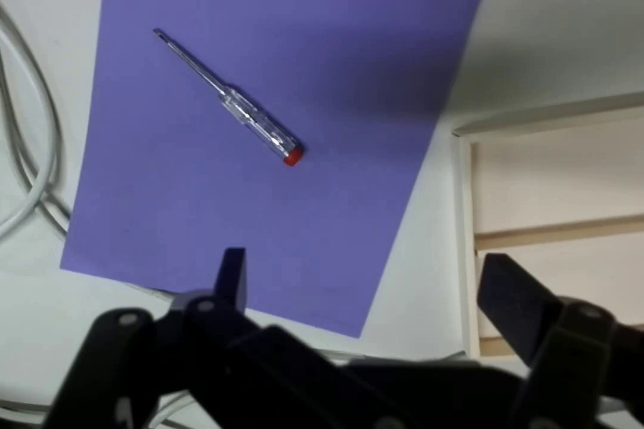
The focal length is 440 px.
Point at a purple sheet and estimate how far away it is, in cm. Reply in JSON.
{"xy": [343, 64], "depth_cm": 31.5}
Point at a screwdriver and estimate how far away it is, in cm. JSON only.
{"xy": [282, 143], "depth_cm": 32.6}
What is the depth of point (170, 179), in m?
0.351
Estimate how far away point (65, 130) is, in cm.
34.7
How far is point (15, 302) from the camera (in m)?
0.402
